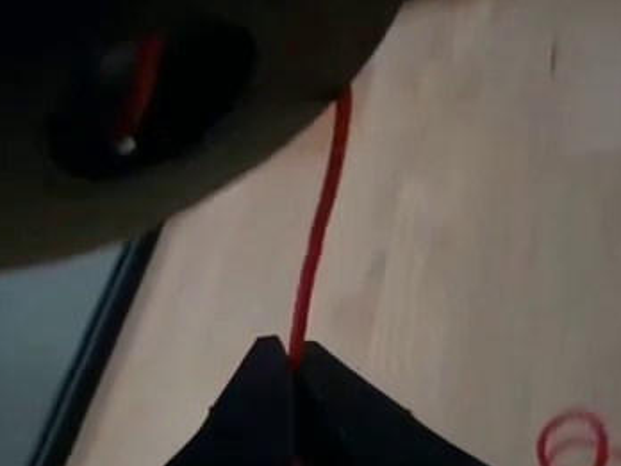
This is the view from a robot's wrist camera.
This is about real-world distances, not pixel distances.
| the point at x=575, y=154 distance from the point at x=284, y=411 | 31.6cm |
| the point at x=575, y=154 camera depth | 34.4cm |
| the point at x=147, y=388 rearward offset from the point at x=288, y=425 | 32.2cm |
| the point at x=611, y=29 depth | 38.5cm |
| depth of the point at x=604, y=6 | 39.8cm |
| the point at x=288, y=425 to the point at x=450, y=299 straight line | 26.8cm |
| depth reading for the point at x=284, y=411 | 7.4cm |
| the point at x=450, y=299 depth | 32.7cm |
